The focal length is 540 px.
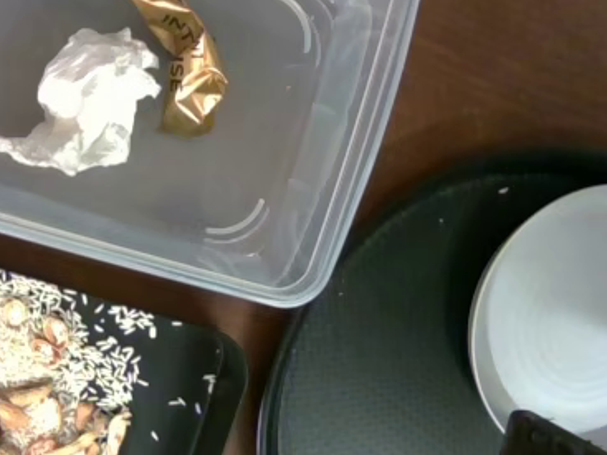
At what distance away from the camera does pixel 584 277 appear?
0.379 metres

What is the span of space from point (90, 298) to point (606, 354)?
34.4 cm

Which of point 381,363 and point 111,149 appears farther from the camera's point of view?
point 381,363

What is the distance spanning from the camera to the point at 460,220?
0.358 metres

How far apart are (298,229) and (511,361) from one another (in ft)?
0.565

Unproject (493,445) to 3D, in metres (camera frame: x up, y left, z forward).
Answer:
(-0.148, -0.127, 0.370)

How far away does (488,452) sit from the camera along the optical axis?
1.212 ft

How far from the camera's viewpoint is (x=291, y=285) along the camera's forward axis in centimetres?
23.4

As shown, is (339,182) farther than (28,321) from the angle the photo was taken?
No

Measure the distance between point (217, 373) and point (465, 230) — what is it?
183 millimetres

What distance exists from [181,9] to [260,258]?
146 mm

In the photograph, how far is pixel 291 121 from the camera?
1.087 feet

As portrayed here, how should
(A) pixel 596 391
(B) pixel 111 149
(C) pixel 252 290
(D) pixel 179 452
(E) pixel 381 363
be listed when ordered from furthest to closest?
(A) pixel 596 391 → (E) pixel 381 363 → (D) pixel 179 452 → (B) pixel 111 149 → (C) pixel 252 290

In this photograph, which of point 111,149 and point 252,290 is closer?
point 252,290

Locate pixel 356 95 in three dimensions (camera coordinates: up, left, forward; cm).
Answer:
(7.8, -3.0, 32.6)

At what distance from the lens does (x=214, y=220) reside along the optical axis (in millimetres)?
322

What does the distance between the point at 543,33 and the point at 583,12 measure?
0.032 meters

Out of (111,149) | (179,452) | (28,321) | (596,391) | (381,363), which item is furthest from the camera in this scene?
(596,391)

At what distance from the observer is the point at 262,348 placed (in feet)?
1.099

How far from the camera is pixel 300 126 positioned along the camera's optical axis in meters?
0.333

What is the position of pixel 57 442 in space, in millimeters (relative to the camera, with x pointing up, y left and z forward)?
(-128, 147, 299)

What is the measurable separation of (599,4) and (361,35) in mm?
170

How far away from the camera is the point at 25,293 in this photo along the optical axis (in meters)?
0.297
